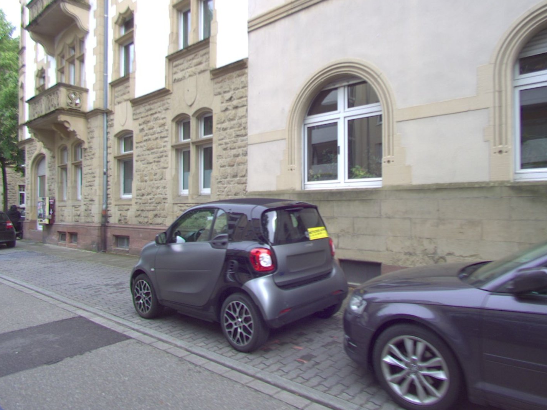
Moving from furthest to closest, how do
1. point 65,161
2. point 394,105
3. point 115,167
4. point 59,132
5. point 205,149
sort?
point 65,161, point 59,132, point 115,167, point 205,149, point 394,105

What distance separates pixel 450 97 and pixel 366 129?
6308 millimetres

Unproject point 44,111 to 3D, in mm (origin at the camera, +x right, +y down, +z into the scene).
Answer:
(-8020, -3179, 13465)

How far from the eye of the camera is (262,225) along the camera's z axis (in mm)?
4023

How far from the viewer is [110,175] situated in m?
12.5

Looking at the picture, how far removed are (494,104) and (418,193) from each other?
1542 millimetres

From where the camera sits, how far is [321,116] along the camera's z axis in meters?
7.31

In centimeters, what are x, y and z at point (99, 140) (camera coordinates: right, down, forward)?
(-569, -205, 1262)

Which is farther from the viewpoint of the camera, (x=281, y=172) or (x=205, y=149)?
(x=205, y=149)

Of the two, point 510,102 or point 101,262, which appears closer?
point 510,102

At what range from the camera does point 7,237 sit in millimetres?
13928

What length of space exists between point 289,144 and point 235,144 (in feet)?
5.08

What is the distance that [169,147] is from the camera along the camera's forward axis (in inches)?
406

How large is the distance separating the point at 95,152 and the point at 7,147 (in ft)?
50.0

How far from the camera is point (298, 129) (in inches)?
296

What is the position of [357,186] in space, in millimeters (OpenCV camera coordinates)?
(1427, -304, 6468)

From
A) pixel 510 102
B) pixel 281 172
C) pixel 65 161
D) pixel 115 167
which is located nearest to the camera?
pixel 510 102

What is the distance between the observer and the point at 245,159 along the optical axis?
8.36 meters

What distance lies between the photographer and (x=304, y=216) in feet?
16.2

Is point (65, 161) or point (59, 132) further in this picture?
point (65, 161)

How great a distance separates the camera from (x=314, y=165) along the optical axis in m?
7.78

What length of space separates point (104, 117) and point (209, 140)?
524cm

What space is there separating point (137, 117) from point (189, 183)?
9.49 ft
